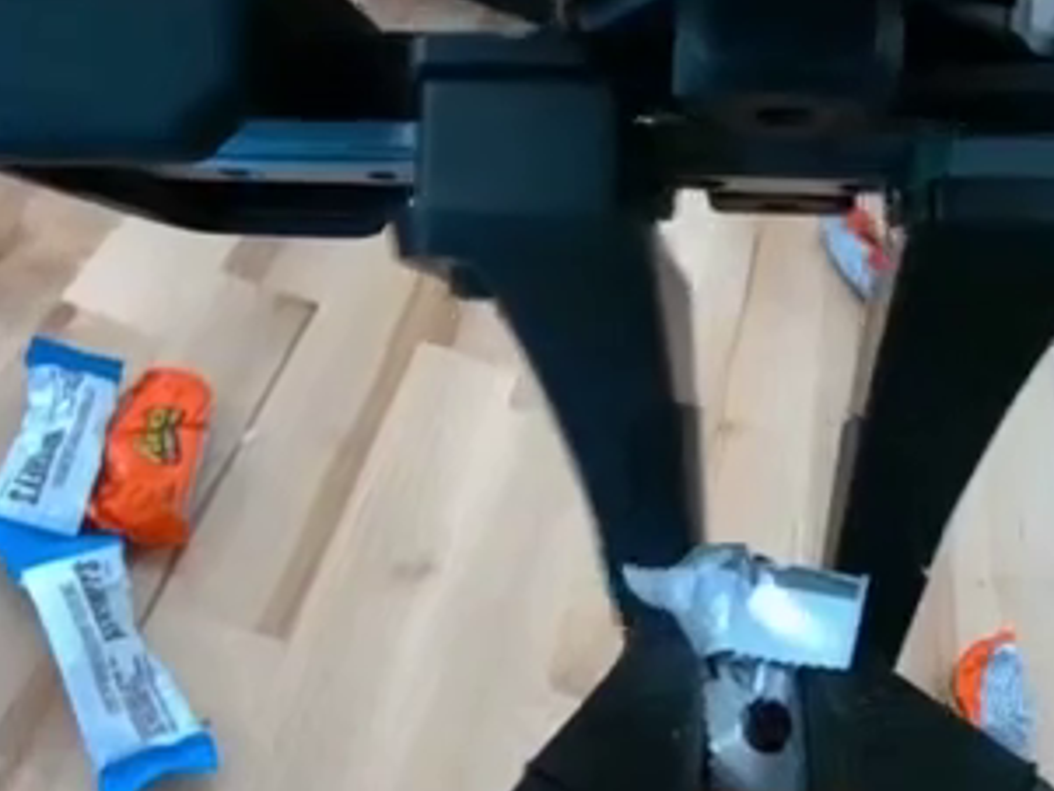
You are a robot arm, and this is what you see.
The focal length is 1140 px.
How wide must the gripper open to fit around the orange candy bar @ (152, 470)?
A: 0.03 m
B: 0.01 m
A
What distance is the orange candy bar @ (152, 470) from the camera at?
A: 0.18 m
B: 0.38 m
B
